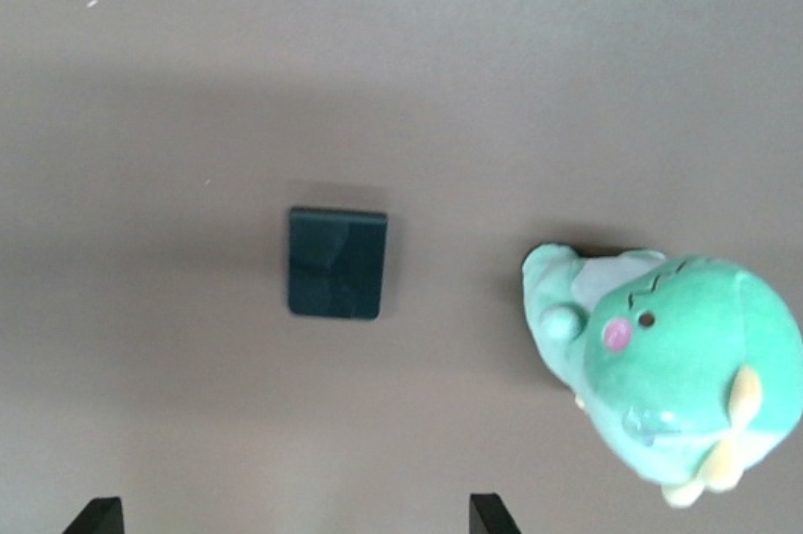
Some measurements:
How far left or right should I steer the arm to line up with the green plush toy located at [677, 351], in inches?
right 7.0
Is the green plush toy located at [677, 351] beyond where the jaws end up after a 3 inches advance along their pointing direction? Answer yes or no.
yes
